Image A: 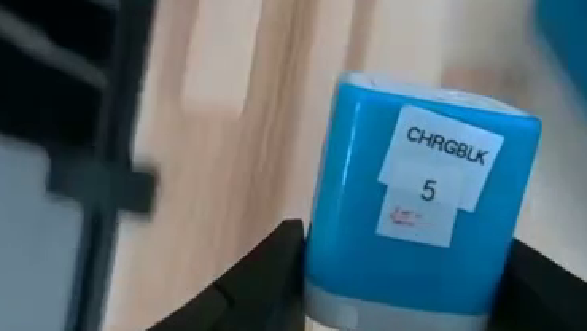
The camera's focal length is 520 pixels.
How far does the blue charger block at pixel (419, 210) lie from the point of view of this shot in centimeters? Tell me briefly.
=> Depth: 7.7 centimetres.
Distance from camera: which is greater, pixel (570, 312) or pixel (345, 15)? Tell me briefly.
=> The farther one is pixel (345, 15).
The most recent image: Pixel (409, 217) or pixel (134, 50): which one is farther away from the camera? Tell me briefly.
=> The more distant is pixel (134, 50).
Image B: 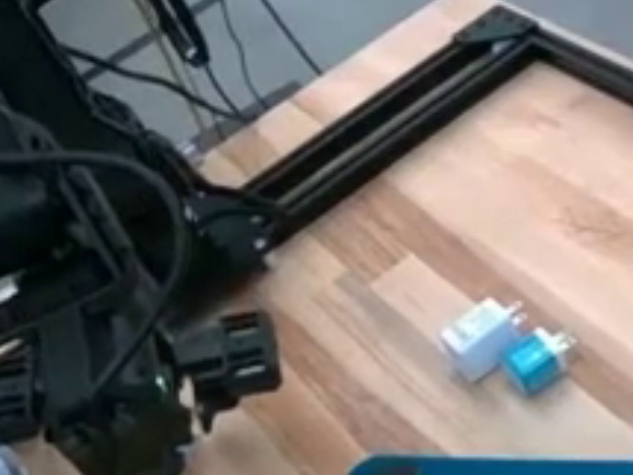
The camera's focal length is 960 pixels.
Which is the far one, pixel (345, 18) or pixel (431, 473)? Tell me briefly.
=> Pixel (345, 18) is the farther one.
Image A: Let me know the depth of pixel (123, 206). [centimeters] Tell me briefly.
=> 25.9 centimetres or so.
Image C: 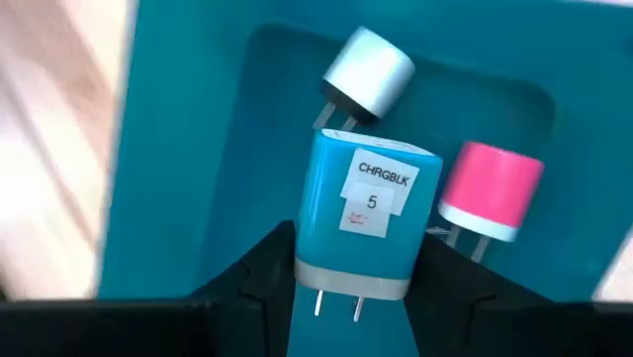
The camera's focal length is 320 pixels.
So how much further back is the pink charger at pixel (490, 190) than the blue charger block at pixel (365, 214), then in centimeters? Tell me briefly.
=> That's about 4.9 centimetres.
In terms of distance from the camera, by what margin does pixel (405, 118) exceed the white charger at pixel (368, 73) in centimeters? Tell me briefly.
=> By about 2.3 centimetres.
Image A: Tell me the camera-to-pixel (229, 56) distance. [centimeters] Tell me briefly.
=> Around 24.4 centimetres.
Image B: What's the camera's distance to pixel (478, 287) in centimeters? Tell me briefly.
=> Approximately 71.2 centimetres.
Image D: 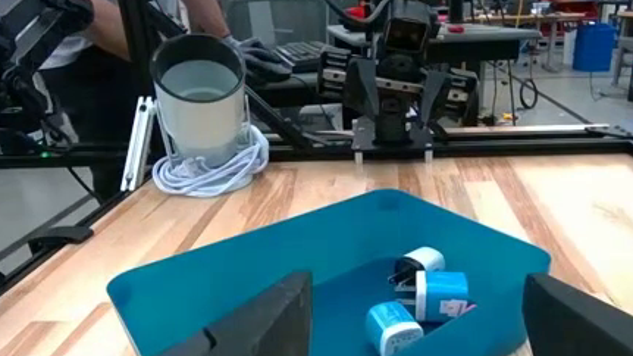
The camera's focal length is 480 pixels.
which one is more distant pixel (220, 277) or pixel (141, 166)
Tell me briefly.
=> It's pixel (141, 166).
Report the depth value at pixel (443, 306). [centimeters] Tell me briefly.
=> The depth is 34.3 centimetres.
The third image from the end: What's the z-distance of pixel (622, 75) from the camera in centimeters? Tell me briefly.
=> Depth: 80.9 centimetres.
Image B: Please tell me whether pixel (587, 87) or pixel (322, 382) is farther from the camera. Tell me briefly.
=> Pixel (587, 87) is further.
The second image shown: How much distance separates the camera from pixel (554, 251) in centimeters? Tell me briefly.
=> The camera is 70.8 centimetres from pixel (554, 251).
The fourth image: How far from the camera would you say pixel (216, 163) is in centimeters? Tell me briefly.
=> 67.4 centimetres from the camera.
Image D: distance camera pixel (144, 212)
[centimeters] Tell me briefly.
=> 61.7 centimetres from the camera.
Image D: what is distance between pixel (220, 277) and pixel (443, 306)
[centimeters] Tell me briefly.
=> They're about 17.2 centimetres apart.
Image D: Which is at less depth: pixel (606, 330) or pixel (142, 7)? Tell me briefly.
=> Going with pixel (606, 330).
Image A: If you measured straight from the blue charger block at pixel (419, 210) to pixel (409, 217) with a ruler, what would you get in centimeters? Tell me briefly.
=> It comes to 0.2 centimetres.
